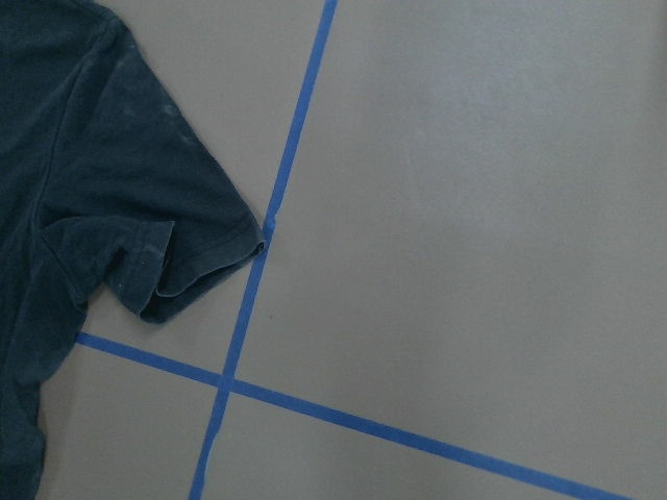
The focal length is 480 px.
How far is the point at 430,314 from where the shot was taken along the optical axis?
35.2cm

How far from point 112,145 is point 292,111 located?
0.158 m

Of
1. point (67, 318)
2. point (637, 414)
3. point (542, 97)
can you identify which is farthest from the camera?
point (67, 318)

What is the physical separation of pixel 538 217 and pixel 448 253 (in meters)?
0.069

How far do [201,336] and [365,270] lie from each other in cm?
13.8

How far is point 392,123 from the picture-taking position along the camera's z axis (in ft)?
1.226

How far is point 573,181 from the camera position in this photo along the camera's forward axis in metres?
0.348

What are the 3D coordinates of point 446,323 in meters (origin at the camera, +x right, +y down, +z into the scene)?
(0.081, 0.054, 0.350)

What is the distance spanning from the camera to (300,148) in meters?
0.383

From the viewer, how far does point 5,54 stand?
1.423 ft

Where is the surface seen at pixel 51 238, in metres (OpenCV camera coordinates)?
(-0.233, -0.009, 0.395)

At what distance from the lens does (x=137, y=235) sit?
0.364 meters

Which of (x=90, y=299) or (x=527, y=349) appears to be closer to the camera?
(x=527, y=349)

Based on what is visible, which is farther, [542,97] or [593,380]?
[542,97]

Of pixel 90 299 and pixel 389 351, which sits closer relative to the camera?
pixel 389 351

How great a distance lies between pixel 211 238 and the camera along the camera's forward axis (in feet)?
1.250

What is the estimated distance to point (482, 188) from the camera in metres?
0.358

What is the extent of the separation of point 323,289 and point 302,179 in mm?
88

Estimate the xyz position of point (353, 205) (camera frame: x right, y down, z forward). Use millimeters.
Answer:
(15, -33, 371)

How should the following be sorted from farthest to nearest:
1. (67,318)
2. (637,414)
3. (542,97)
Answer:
(67,318), (542,97), (637,414)

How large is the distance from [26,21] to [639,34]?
514 mm

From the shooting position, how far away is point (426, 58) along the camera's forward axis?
1.234 feet

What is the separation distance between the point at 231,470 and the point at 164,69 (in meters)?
0.331
